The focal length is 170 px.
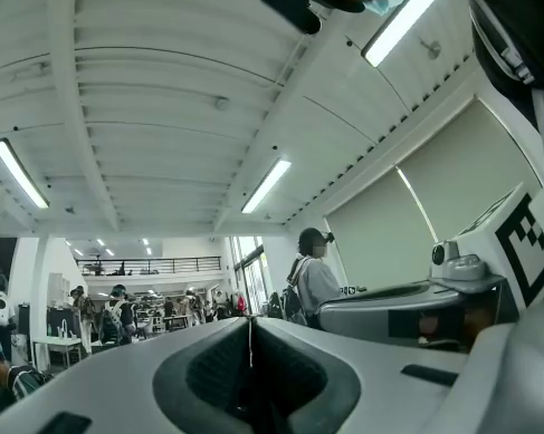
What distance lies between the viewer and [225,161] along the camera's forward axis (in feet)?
7.74

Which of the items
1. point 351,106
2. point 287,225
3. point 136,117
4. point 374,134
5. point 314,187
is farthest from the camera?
point 287,225

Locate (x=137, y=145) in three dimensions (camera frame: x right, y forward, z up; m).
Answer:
(-1.591, 1.622, 0.926)

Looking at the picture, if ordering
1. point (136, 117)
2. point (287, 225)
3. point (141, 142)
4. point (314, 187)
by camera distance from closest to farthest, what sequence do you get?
point (136, 117), point (141, 142), point (314, 187), point (287, 225)

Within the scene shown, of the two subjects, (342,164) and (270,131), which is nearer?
(270,131)

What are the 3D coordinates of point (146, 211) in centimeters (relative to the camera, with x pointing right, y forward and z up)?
(-234.9, 268.5, 15.7)

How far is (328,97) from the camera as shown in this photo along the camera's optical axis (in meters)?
1.88

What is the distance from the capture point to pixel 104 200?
6.133ft

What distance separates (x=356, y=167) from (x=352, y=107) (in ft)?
4.62

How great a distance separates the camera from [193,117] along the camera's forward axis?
1.64 m

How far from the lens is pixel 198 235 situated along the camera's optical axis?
11.571 feet

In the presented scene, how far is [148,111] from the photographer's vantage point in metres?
1.36

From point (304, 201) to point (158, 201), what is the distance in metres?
3.16

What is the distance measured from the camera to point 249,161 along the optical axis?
7.727 ft

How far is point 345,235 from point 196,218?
3340mm

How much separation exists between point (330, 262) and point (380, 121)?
10.143ft

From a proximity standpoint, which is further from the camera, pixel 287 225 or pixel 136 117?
pixel 287 225

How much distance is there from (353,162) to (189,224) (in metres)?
3.67

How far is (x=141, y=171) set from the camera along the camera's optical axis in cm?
194.2

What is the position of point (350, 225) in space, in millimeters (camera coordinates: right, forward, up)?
(1735, 3625, -174)

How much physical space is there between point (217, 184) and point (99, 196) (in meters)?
1.89

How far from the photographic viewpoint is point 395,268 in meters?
2.84

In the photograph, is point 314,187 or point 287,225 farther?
point 287,225
